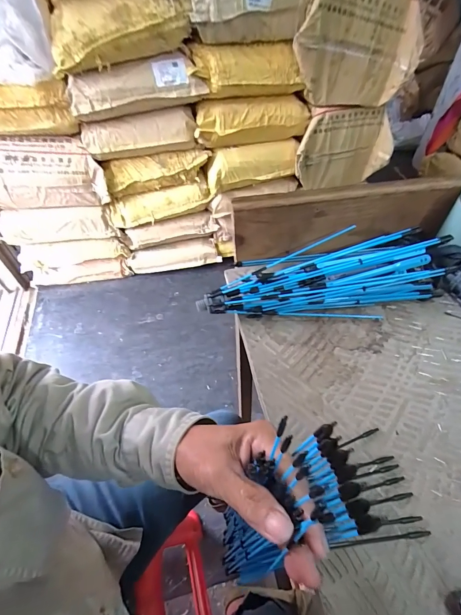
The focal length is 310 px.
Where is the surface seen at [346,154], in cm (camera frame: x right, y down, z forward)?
(48.6, -62.3, 131.9)

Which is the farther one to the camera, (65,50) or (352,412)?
(65,50)

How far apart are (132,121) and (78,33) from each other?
235 mm

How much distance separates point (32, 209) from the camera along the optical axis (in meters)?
1.255

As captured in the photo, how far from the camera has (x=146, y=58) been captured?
1032 mm

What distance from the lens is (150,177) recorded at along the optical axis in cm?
127.6

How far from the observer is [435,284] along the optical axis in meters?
0.407

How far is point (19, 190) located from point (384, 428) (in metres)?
1.348

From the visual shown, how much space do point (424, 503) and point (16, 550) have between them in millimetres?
316

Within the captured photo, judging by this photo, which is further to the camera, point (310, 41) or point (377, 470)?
point (310, 41)

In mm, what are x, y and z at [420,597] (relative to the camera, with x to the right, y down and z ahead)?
(145, 222, 208)

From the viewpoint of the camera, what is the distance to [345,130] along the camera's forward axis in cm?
124.5

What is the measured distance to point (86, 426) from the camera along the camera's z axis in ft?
0.849

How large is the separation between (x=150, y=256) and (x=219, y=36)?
80.2cm

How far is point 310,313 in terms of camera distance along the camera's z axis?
1.298 feet

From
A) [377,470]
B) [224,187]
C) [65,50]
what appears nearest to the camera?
[377,470]

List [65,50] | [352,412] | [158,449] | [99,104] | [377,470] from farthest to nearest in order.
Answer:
[99,104] → [65,50] → [352,412] → [377,470] → [158,449]

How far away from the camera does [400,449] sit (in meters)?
0.281

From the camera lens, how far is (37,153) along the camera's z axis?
1.144 meters

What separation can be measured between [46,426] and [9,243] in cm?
126.8

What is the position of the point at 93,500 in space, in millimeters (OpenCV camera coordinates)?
(-183, 261, 411)

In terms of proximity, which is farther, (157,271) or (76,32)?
(157,271)

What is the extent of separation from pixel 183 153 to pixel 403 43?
31.88 inches
